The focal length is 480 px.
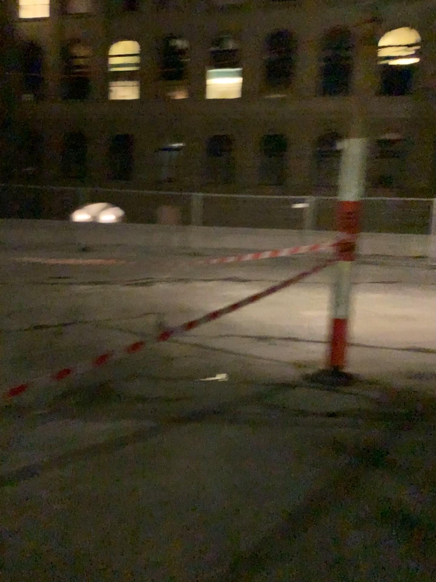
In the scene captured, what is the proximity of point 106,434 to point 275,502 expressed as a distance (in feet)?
3.89

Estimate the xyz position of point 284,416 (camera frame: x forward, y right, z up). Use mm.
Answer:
(3299, 455, -895)

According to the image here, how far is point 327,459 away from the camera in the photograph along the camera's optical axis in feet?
8.94

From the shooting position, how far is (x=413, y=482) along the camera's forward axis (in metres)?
2.50

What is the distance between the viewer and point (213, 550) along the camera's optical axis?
198cm

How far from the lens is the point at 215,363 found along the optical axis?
14.3 ft

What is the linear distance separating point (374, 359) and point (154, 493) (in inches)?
114

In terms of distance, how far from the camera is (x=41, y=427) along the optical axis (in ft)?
10.1

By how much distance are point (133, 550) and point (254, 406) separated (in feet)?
5.24

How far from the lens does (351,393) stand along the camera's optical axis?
374 centimetres

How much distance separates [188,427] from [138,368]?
122 cm

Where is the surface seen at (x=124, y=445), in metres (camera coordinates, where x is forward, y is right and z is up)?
(2.86, -0.54, -0.95)

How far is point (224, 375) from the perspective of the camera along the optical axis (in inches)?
161

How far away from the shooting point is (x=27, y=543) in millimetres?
2010

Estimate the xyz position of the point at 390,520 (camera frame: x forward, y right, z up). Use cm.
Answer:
(219, 79, -107)

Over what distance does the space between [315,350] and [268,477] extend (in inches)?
95.2

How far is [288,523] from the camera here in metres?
2.16
